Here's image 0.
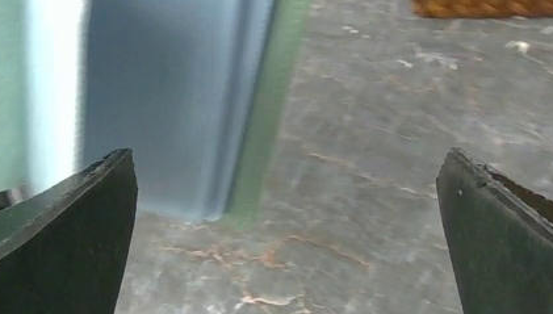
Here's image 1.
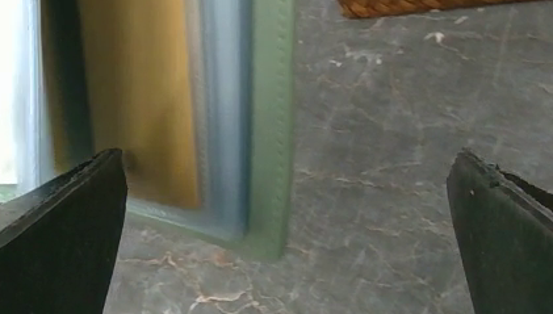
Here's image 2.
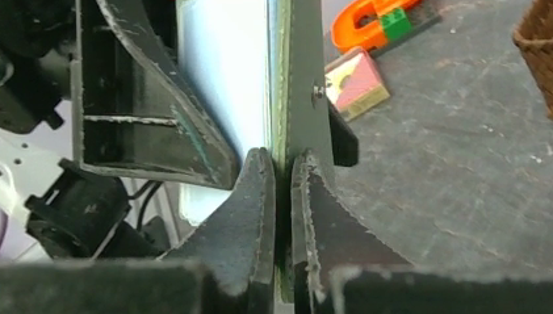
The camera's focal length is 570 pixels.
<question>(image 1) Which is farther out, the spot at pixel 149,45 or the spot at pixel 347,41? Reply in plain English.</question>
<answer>Of the spot at pixel 149,45 and the spot at pixel 347,41, the more remote from the camera is the spot at pixel 347,41.</answer>
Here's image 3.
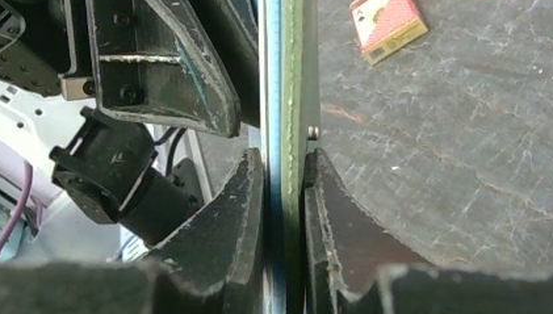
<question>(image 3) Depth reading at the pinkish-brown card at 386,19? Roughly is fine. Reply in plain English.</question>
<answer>Seen from the camera, the pinkish-brown card at 386,19 lies at a depth of 559 millimeters.</answer>
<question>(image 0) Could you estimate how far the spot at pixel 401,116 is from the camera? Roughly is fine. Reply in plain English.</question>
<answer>The range from the camera to the spot at pixel 401,116 is 352 millimeters.</answer>
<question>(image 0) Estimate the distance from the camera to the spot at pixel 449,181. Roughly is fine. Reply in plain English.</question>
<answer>The camera depth at the spot at pixel 449,181 is 138 millimeters.</answer>
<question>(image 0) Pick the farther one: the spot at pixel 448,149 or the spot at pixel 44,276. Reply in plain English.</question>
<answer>For the spot at pixel 448,149 versus the spot at pixel 44,276, the deeper object is the spot at pixel 448,149.</answer>
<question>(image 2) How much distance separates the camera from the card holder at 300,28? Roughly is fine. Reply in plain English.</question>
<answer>The range from the camera to the card holder at 300,28 is 148 millimeters.</answer>
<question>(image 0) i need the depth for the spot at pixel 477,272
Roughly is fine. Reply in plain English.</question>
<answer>Looking through the camera, the spot at pixel 477,272 is about 119 millimeters away.</answer>
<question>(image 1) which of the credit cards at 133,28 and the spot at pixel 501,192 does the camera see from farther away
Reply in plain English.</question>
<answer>Comparing how far the credit cards at 133,28 and the spot at pixel 501,192 are from the camera, the farther is the credit cards at 133,28.</answer>
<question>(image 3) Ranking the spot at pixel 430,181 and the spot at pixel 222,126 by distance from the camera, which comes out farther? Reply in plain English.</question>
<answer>When the spot at pixel 430,181 and the spot at pixel 222,126 are compared by camera distance, the farther is the spot at pixel 430,181.</answer>
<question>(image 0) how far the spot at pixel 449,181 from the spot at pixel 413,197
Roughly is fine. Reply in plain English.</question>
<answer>Measured point to point, the spot at pixel 449,181 and the spot at pixel 413,197 are 188 millimeters apart.</answer>
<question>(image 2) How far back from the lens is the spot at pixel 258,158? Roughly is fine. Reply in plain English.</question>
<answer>The camera sees the spot at pixel 258,158 at a depth of 134 millimeters.</answer>
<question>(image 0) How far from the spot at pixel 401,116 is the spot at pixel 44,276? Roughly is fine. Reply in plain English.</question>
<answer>Measured point to point, the spot at pixel 44,276 and the spot at pixel 401,116 are 285 millimeters apart.</answer>
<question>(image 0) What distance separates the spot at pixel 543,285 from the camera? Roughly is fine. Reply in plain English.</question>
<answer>Relative to the camera, the spot at pixel 543,285 sits at a depth of 88 millimeters.</answer>
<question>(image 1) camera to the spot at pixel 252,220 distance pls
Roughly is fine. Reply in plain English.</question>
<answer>The spot at pixel 252,220 lies at roughly 145 millimeters from the camera.</answer>
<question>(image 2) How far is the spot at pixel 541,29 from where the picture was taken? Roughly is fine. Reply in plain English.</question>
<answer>Seen from the camera, the spot at pixel 541,29 lies at a depth of 419 millimeters.</answer>
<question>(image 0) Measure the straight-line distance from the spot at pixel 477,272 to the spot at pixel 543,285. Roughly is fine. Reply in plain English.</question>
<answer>The actual distance between the spot at pixel 477,272 and the spot at pixel 543,285 is close to 31 millimeters.</answer>
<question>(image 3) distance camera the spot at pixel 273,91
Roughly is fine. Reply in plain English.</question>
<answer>The range from the camera to the spot at pixel 273,91 is 115 millimeters.</answer>
